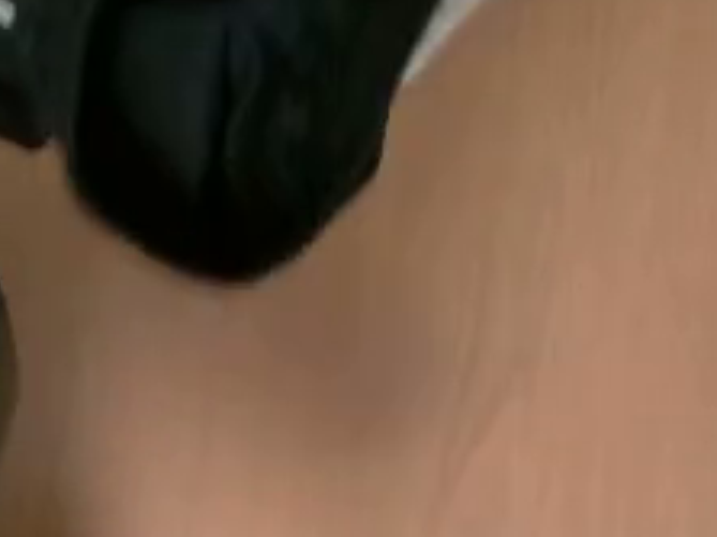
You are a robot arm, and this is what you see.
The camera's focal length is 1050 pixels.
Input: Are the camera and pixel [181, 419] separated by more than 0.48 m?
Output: Yes.
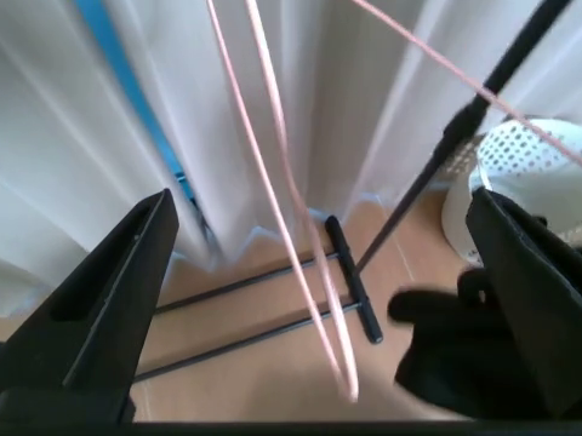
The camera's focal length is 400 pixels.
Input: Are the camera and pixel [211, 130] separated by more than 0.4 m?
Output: Yes.
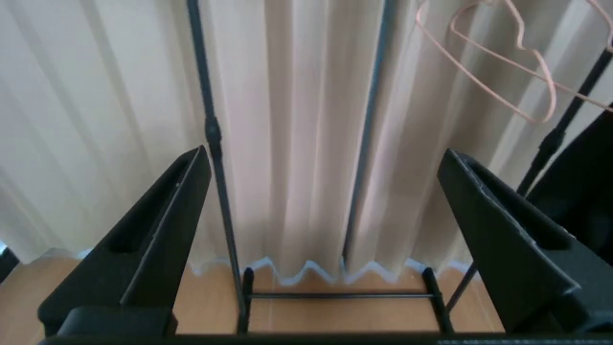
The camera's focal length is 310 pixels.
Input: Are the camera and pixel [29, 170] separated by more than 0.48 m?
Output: Yes.
